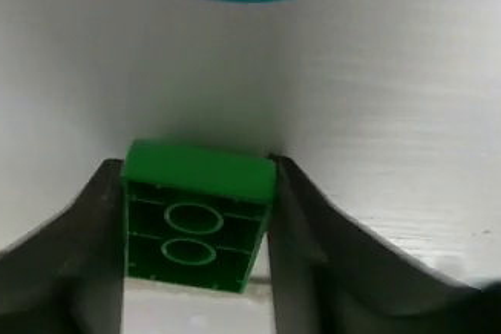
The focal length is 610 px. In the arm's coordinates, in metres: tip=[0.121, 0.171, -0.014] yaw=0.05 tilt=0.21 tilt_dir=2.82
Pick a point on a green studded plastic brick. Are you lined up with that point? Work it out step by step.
Green studded plastic brick: pixel (196, 203)
Going straight down, the gripper lands at: (198, 166)
Error right in the picture: about 0.004 m
Error up in the picture: about 0.012 m, after correcting for the viewing angle (in raw pixels, the point is below the landing spot)
Picture right, in the arm's axes = (cos(yaw), sin(yaw)) = (cos(0.05), sin(0.05)) = (0.999, 0.050)
Picture up, in the arm's axes = (-sin(yaw), cos(yaw)) = (-0.050, 0.999)
Move = error right * picture right + error up * picture up = 0.004 * (0.999, 0.050) + 0.012 * (-0.050, 0.999) = (0.003, 0.012) m
New position = tip + move = (0.121, 0.171) + (0.003, 0.012) = (0.124, 0.183) m
Length of the move = sqrt(0.003^2 + 0.012^2) = 0.012 m
Lined up (within 0.02 m)? 0.012 < 0.02, so yes
